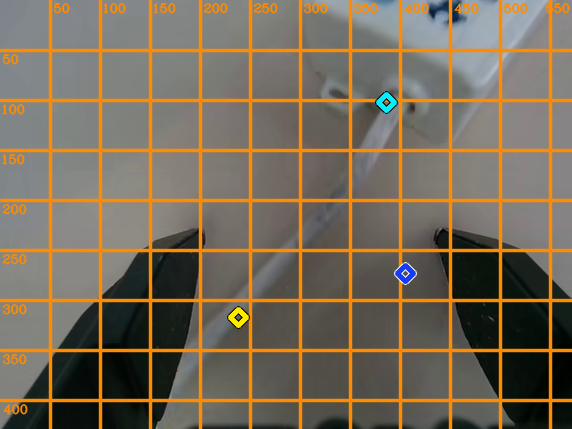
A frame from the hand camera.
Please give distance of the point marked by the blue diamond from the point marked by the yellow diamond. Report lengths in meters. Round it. About 0.05 m.
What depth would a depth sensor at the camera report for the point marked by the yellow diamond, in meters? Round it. About 0.09 m.
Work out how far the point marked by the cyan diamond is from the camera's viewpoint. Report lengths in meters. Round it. About 0.10 m.
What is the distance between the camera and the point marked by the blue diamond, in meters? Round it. About 0.10 m.
